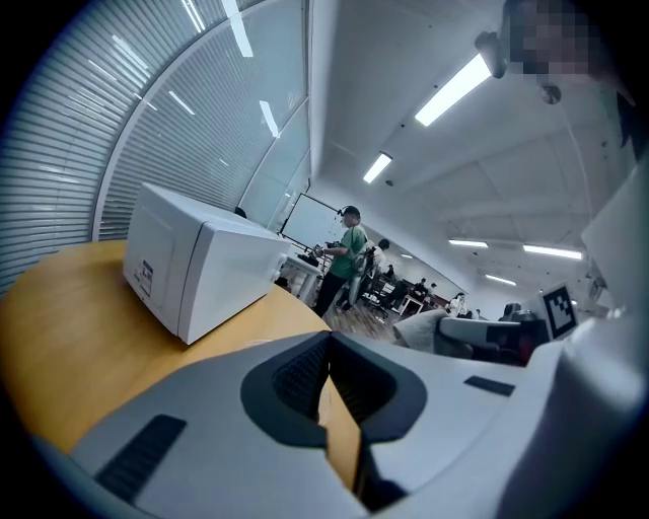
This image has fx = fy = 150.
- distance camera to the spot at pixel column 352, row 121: 89.8 in.
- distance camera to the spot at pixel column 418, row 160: 103.3 in.
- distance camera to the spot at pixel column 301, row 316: 24.2 in.
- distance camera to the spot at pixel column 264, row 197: 66.2 in.
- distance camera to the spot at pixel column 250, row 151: 38.8 in.
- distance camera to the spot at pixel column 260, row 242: 13.9 in.
